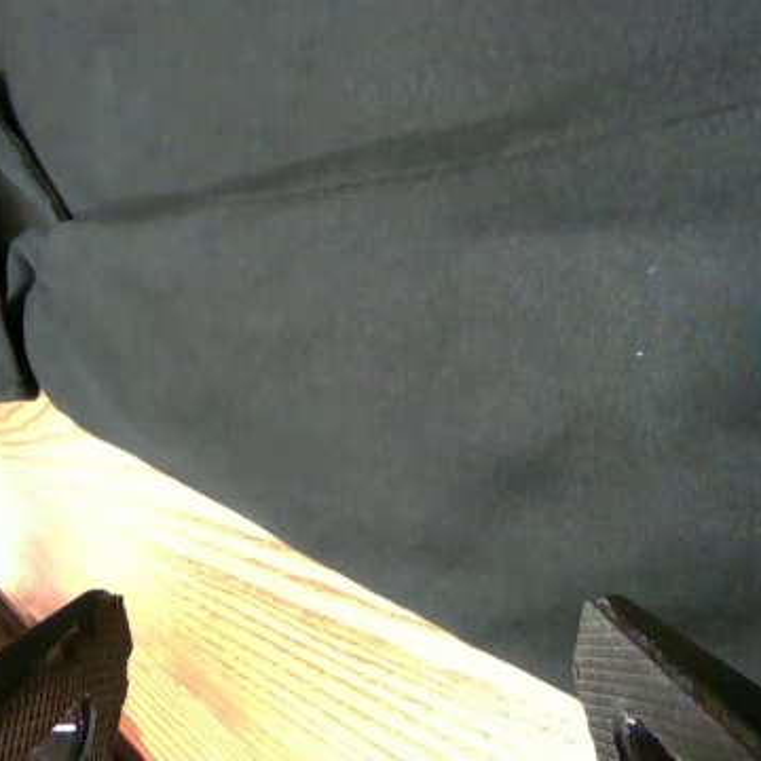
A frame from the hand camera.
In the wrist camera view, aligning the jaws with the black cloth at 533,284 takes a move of 39 millimetres to the right and 28 millimetres up.
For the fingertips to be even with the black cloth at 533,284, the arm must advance 71 millimetres.
